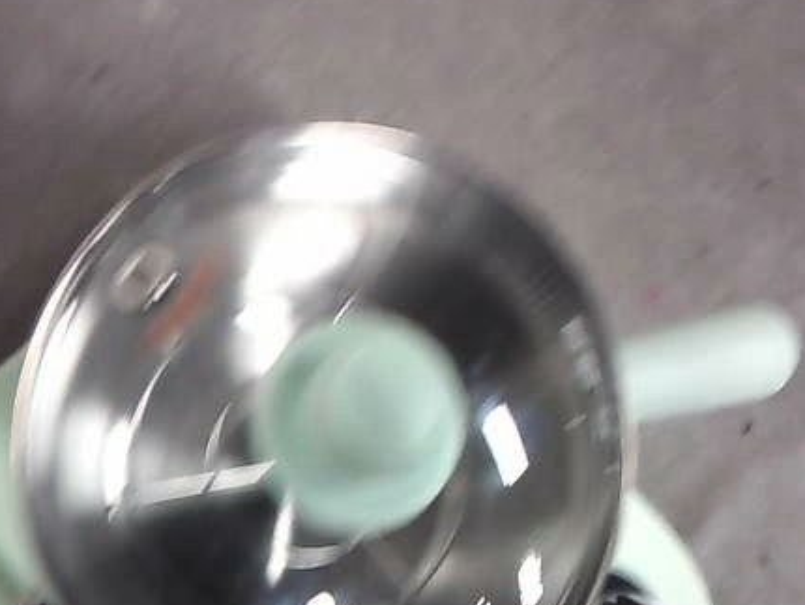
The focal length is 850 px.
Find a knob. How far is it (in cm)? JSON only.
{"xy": [360, 426], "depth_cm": 17.4}
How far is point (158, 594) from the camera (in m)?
0.215
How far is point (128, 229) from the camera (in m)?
0.209
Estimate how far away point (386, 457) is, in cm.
17.7
